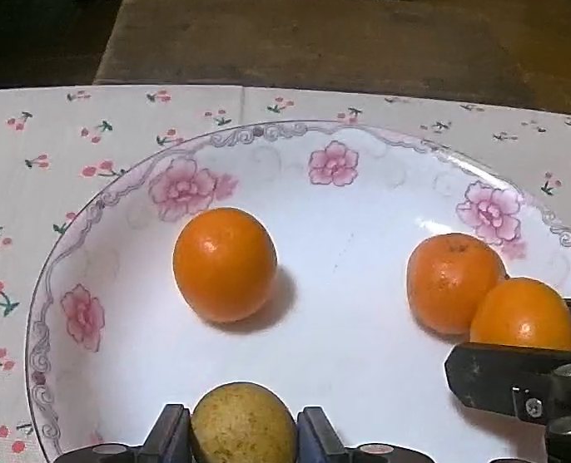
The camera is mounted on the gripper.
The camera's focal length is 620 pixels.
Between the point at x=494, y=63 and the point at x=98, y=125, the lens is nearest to the point at x=98, y=125.
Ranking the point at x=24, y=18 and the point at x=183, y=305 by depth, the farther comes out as the point at x=24, y=18.
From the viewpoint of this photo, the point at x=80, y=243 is 18.7 cm away.
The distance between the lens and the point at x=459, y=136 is 28.5 cm.
